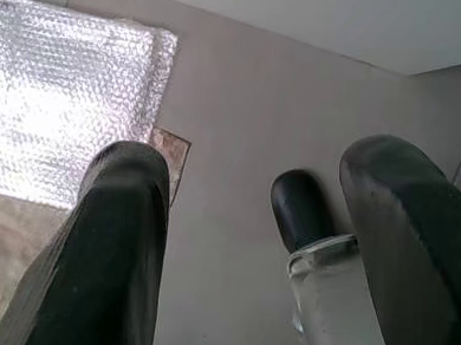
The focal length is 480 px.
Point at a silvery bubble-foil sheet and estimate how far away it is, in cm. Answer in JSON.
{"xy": [47, 83], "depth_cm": 69.1}
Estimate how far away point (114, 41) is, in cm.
67.5
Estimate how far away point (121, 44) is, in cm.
67.4
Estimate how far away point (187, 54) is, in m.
0.670
